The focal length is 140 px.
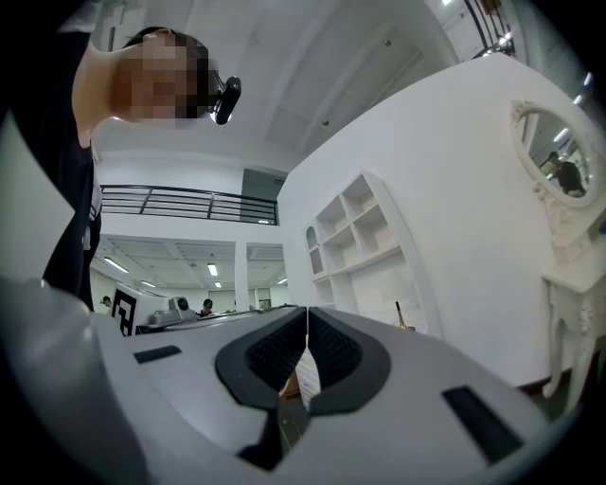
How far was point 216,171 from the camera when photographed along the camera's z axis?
10.518 feet

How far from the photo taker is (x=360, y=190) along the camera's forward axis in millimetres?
1160

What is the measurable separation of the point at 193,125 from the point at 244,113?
1527 millimetres

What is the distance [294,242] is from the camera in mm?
2325

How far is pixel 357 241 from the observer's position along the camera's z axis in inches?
39.14

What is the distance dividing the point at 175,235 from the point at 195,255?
47.91 inches

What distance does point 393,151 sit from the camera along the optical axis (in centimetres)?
98.3

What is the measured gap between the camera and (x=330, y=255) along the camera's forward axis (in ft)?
4.305

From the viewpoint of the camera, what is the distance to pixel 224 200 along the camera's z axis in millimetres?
2811

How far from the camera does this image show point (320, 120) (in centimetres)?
378.5

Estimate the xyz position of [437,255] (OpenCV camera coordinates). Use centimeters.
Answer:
(80.7, 10.3, 70.3)

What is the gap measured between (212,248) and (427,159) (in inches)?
143.57

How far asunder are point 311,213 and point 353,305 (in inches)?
51.52

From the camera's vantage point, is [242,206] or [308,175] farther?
[242,206]

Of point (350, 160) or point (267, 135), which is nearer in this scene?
point (350, 160)

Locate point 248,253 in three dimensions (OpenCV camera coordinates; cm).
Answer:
(-131.2, 32.9, 304.7)

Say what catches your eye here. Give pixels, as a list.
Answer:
- lamp (401, 318)

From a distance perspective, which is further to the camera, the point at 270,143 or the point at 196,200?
the point at 270,143
